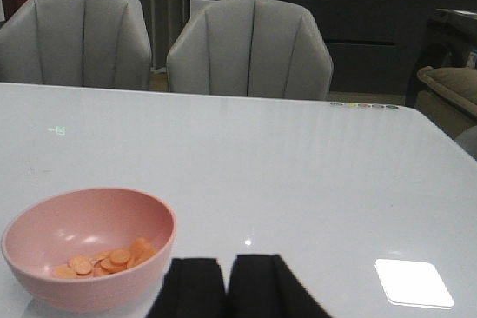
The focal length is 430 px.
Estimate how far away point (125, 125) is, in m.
0.731
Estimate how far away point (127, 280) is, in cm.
30.8
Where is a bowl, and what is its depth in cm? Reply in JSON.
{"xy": [86, 221], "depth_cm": 40.8}
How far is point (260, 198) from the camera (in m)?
0.523
